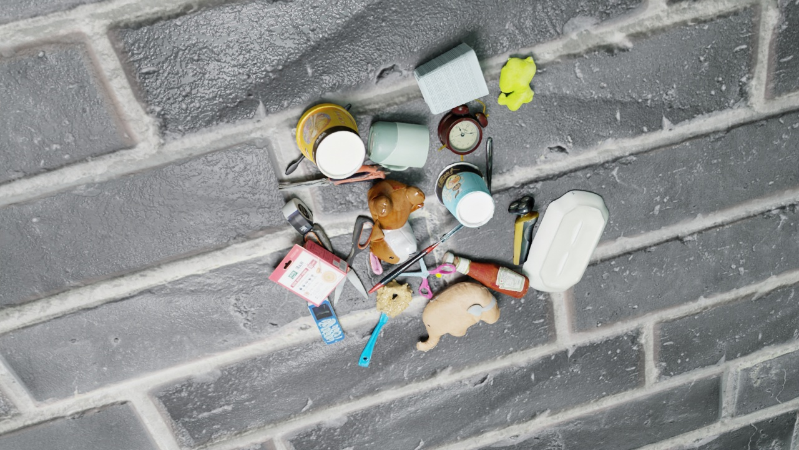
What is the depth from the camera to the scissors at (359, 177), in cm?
112.6
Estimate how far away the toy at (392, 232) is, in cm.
117.5
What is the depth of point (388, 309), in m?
1.304
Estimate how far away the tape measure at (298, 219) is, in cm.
115.0
